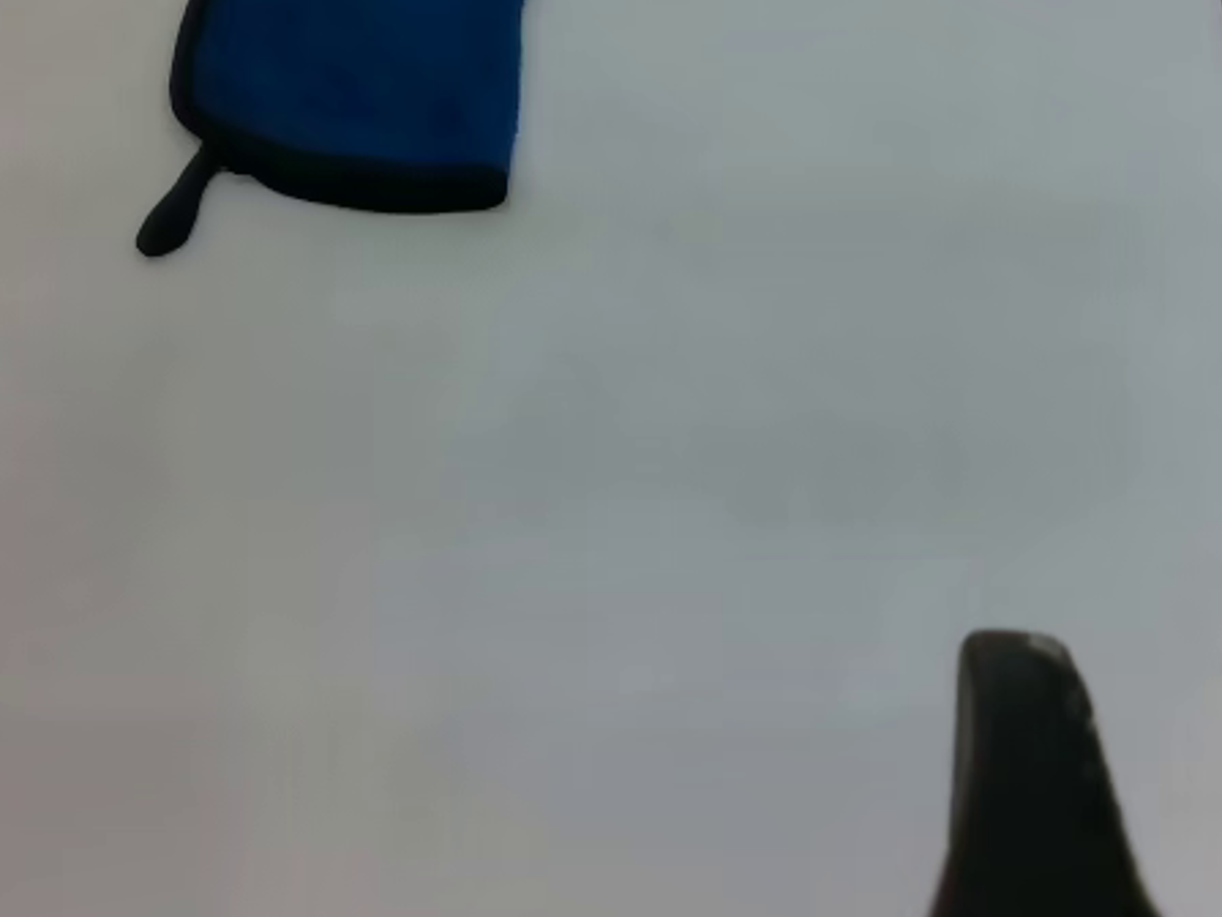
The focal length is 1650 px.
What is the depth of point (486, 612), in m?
0.48
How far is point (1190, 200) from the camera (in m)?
0.56
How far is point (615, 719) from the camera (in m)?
0.46
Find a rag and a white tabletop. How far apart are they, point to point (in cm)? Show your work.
Rag: at (358, 47), depth ≈ 56.1 cm
White tabletop: at (748, 446), depth ≈ 50.5 cm
Difference across the image ≈ 18.4 cm
Depth difference = 56.1 - 50.5 = 5.6 cm
Straight-line distance = √(difference across the image² + depth difference²) = √(18.4² + 5.6²) = 19.2 cm
